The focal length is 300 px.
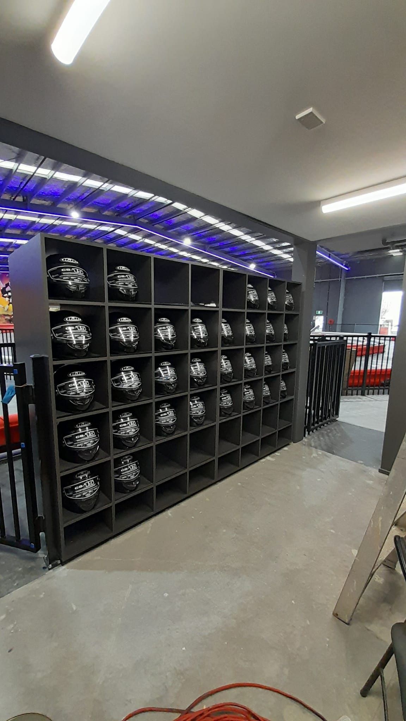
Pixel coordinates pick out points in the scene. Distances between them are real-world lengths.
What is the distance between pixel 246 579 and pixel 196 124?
2706 millimetres

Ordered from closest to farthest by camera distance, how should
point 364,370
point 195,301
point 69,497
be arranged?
point 69,497
point 195,301
point 364,370

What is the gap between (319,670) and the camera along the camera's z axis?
1.38 metres

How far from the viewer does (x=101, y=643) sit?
1465 mm

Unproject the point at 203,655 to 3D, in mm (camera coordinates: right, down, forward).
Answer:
(3, 1414, 1419)

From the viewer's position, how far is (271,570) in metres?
1.92

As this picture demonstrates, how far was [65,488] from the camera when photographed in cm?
193

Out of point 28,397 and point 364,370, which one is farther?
point 364,370

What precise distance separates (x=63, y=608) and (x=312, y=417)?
12.2 ft

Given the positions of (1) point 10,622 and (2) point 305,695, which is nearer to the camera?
(2) point 305,695

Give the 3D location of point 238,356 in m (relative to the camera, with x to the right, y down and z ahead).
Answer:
(0.36, -0.05, 3.07)

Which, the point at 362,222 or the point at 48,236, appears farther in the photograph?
the point at 362,222

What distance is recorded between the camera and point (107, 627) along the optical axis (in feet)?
5.05

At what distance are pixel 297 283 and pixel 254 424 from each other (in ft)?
5.95

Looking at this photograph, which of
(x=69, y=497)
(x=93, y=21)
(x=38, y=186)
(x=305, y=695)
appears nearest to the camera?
(x=93, y=21)

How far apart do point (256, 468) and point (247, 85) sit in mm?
3132

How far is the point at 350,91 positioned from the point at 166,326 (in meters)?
1.69

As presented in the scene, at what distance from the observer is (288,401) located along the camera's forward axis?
396cm

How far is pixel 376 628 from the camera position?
62.6 inches

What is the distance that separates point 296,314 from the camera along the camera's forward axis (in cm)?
376

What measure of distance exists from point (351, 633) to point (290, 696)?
1.61 ft

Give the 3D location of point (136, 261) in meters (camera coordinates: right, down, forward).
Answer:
(-0.49, -0.73, 2.19)

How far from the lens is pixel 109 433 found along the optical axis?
2045mm
